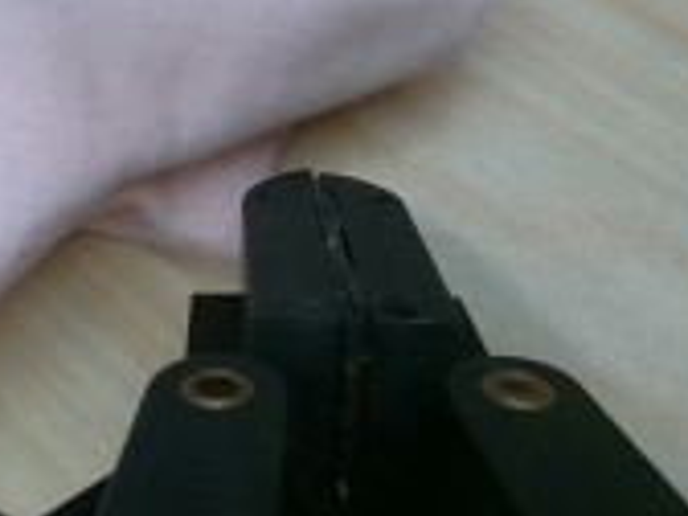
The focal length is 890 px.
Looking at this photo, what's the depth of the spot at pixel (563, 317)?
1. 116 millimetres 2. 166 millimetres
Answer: 1.
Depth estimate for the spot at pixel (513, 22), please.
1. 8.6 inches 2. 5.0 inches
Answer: 2.
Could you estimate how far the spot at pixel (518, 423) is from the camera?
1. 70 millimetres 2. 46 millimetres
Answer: 1.
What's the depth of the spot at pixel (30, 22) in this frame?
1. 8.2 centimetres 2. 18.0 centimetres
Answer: 1.
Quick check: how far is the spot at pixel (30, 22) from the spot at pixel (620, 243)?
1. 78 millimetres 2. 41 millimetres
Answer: 1.
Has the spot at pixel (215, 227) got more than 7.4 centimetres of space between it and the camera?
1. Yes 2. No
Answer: 1.
